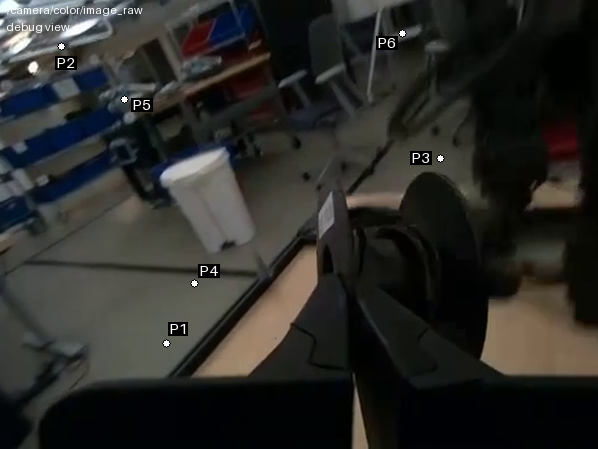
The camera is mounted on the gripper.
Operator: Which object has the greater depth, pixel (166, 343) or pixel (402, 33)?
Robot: Pixel (402, 33).
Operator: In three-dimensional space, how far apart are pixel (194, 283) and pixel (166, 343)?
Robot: Around 0.52m.
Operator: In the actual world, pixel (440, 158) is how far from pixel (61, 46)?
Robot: Around 5.06m.
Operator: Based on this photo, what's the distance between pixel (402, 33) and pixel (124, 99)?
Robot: Around 3.14m.
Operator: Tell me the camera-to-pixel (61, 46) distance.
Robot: Around 5.27m.
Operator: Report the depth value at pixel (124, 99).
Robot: Around 3.72m.
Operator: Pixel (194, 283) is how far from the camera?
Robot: Around 2.53m.
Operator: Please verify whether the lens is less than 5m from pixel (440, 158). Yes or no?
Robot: Yes.
